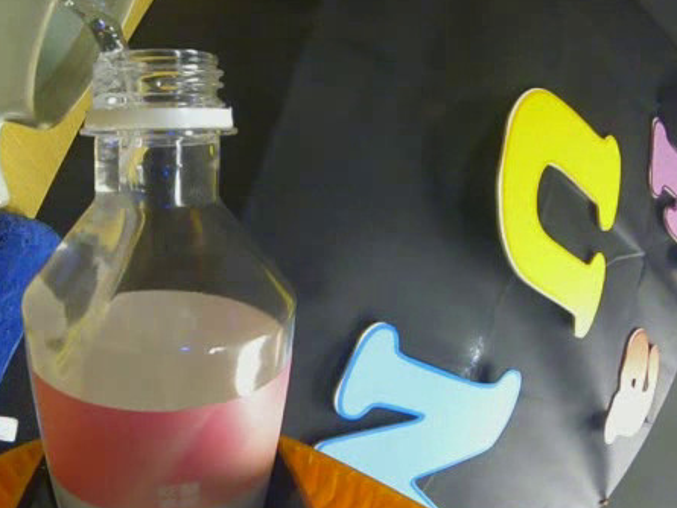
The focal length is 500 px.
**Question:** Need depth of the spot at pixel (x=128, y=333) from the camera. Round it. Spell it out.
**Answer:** Three inches

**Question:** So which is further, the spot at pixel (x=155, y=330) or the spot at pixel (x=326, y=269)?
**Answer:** The spot at pixel (x=326, y=269)

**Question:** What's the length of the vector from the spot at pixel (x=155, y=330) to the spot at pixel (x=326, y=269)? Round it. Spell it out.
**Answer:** Fifteen inches

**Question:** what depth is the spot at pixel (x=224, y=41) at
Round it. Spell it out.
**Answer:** Seventeen inches

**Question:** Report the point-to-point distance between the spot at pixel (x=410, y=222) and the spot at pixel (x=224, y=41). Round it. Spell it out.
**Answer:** Eleven inches

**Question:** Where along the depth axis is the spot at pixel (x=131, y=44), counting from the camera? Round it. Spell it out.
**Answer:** Sixteen inches

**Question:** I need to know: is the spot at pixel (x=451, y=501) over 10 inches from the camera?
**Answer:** Yes

